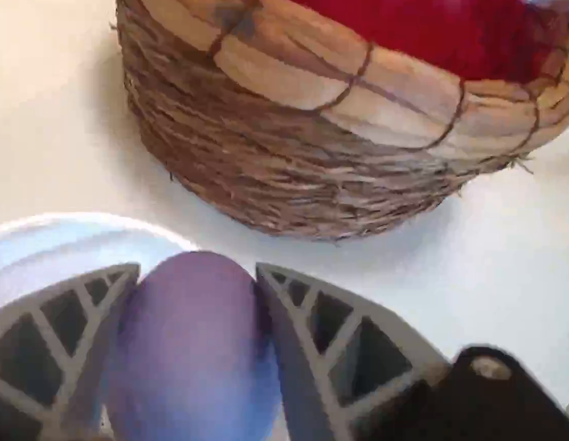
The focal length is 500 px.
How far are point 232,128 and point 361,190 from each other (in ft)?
0.20

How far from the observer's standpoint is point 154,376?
4.29 inches

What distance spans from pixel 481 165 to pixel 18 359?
17.9 centimetres

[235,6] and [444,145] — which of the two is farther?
[444,145]

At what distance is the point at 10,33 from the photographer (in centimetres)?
26.2

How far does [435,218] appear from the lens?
0.31 meters

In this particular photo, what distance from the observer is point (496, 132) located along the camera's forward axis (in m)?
0.17

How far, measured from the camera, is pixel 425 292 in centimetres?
28.4

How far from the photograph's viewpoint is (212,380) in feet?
0.36

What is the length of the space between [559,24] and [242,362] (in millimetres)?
223

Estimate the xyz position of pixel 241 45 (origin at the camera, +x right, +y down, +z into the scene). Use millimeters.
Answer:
(-12, -55, 152)

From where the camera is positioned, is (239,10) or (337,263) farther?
(337,263)

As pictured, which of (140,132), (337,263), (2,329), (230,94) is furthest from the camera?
(337,263)

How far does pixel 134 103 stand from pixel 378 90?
134 millimetres

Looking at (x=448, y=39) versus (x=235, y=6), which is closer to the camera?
(x=235, y=6)

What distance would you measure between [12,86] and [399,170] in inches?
8.14

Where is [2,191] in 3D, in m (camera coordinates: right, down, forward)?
(-0.133, -0.010, 0.218)

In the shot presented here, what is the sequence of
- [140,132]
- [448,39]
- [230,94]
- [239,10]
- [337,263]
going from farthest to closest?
[337,263]
[140,132]
[448,39]
[230,94]
[239,10]

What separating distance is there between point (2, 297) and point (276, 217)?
0.409ft

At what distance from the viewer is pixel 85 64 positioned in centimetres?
27.2

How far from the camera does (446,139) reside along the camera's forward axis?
17.1 cm

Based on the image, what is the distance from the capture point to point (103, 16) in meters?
0.30

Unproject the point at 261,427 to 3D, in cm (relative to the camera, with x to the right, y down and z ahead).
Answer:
(-0.4, 4.6, 11.4)
